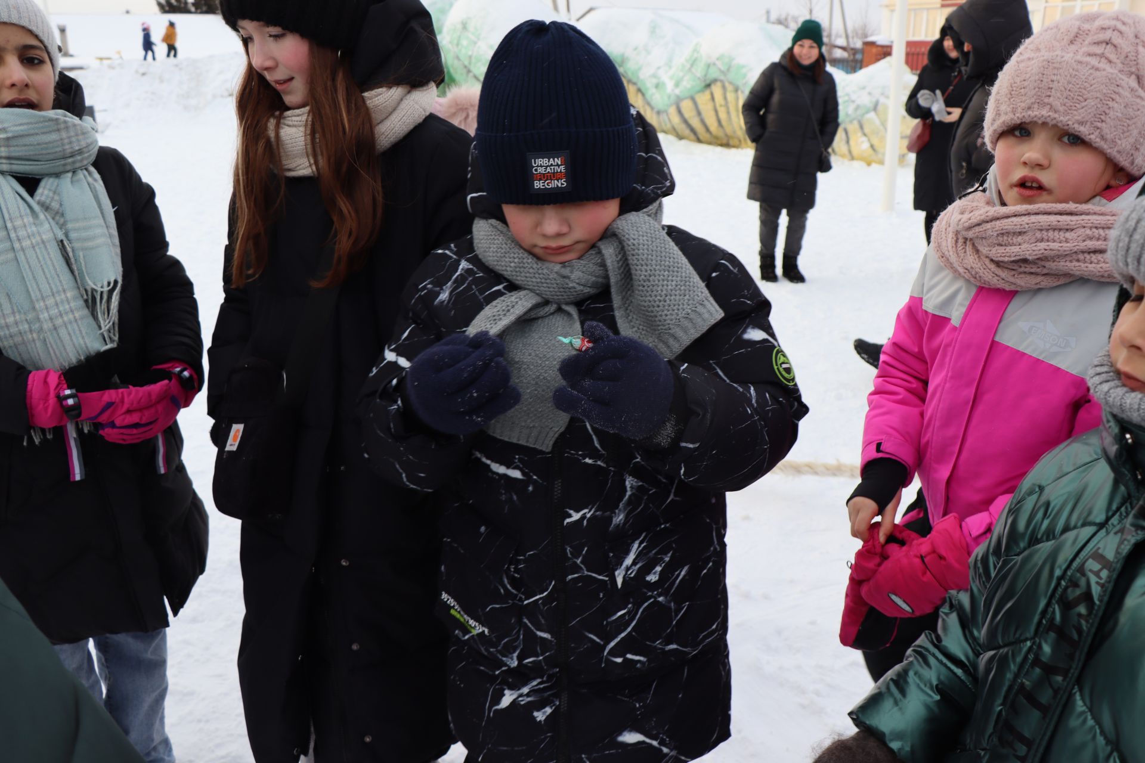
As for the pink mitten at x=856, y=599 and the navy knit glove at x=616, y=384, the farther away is the pink mitten.
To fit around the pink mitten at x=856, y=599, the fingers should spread 0.09 meters.
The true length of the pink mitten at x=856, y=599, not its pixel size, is 0.20 meters.
